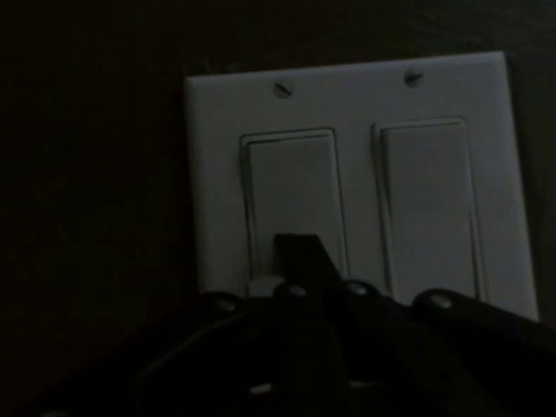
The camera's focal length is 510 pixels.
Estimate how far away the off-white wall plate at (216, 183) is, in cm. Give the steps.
Physical size ≈ 11.2 cm
Opposite edges: (195, 212), (522, 184)
Size in pixels = √((522 − 195)² + (212 − 184)²) = 328 px
Depth = focal length × physical size ÷ size in pixels = 510 × 11.2 ÷ 328 = 17.4 cm
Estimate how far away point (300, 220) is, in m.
0.17
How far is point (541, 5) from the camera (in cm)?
18.3
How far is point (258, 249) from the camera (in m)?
0.17
